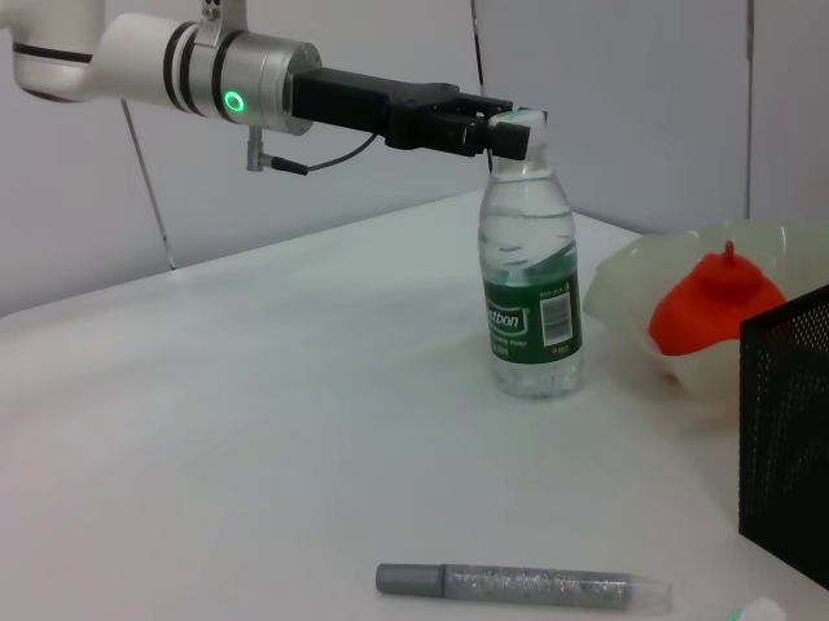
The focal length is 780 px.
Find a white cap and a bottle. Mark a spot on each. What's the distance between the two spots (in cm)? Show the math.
White cap: at (534, 119), depth ~ 44.8 cm
Bottle: at (527, 227), depth ~ 45.9 cm
Offset across the image ~ 6.0 cm
Depth offset = 45.9 - 44.8 = 1.1 cm
Total distance = sqrt(offset across the image**2 + depth offset**2) = sqrt(6.0**2 + 1.1**2) = 6.1 cm
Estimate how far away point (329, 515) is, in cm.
42.7
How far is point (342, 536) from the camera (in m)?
0.409
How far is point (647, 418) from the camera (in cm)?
46.9
